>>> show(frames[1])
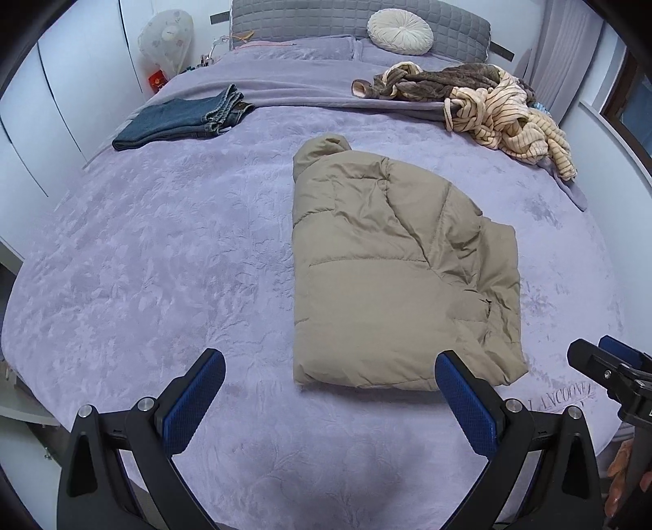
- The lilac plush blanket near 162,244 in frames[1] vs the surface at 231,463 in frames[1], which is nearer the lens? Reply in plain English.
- The surface at 231,463 in frames[1] is the nearer one.
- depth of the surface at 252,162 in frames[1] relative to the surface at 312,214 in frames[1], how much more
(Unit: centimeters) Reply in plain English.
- That's about 12cm.
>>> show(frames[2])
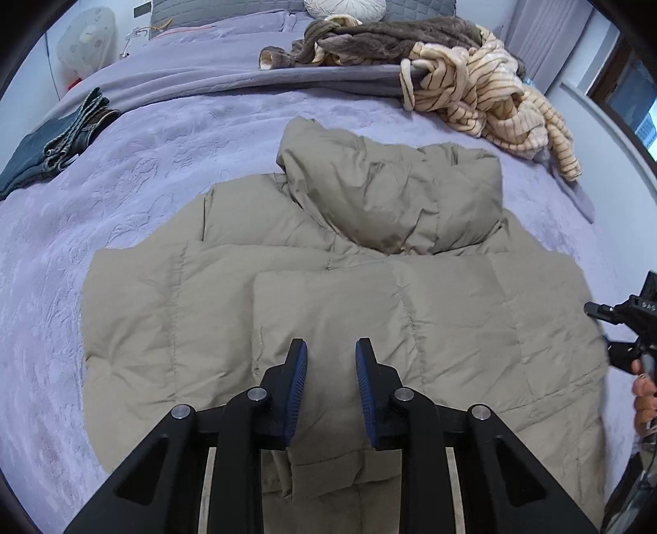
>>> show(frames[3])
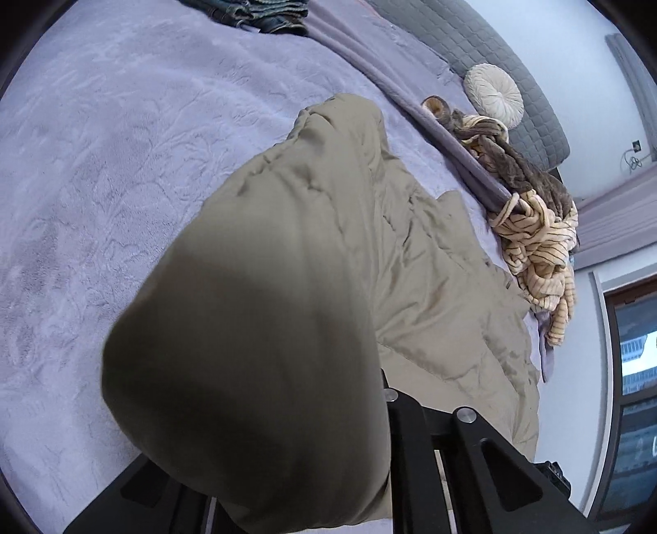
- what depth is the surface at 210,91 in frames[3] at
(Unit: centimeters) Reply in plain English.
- Its depth is about 16cm.
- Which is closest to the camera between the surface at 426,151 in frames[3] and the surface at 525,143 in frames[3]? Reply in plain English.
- The surface at 426,151 in frames[3] is in front.
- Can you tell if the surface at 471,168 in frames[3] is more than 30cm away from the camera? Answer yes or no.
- yes
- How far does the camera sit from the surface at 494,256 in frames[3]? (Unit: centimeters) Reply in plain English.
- Roughly 47cm.
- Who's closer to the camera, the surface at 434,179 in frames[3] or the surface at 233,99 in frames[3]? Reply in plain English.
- Closer: the surface at 233,99 in frames[3]
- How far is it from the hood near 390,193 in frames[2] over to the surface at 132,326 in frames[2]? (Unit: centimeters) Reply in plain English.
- It's about 22cm.
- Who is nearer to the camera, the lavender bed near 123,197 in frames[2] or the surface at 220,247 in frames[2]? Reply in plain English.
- The surface at 220,247 in frames[2] is the nearer one.
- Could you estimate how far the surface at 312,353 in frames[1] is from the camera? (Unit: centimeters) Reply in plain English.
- Roughly 25cm from the viewpoint.
